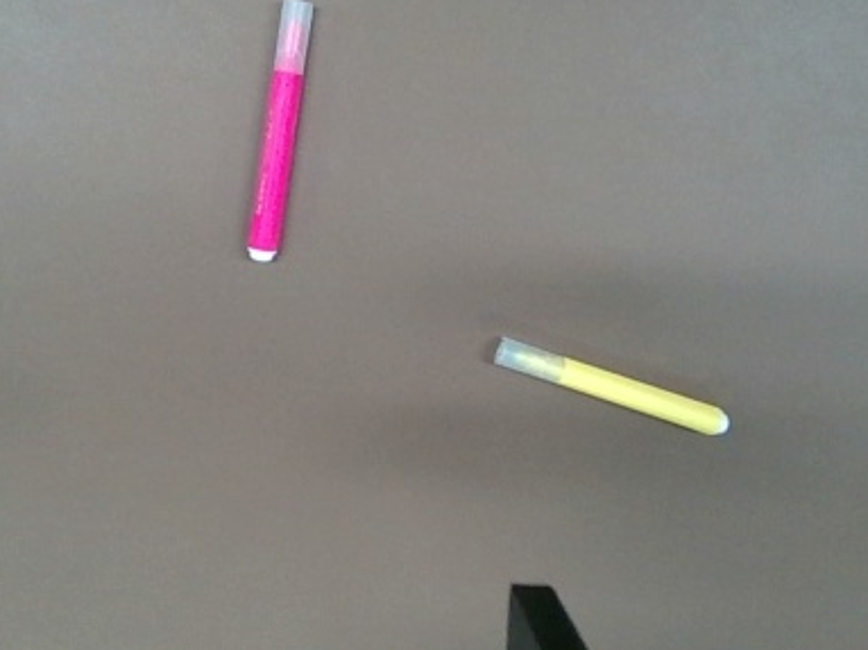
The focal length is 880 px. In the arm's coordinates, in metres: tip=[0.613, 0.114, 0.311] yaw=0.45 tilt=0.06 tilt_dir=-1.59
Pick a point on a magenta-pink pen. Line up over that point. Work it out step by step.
Magenta-pink pen: pixel (284, 91)
Spot straight below the gripper: (308, 298)
Error right in the picture ~ -0.011 m
Error up in the picture ~ 0.110 m
Picture right, in the arm's axes = (cos(yaw), sin(yaw)) = (cos(0.45), sin(0.45)) = (0.900, 0.435)
Picture up, in the arm's axes = (-sin(yaw), cos(yaw)) = (-0.435, 0.900)
Move = error right * picture right + error up * picture up = -0.011 * (0.900, 0.435) + 0.110 * (-0.435, 0.900) = (-0.058, 0.094) m
New position = tip + move = (0.613, 0.114) + (-0.058, 0.094) = (0.555, 0.208) m
Length of the move = sqrt((-0.058)**2 + 0.094**2) = 0.110 m
Lined up before moving (within 0.02 m)? 0.110 >= 0.02, so no
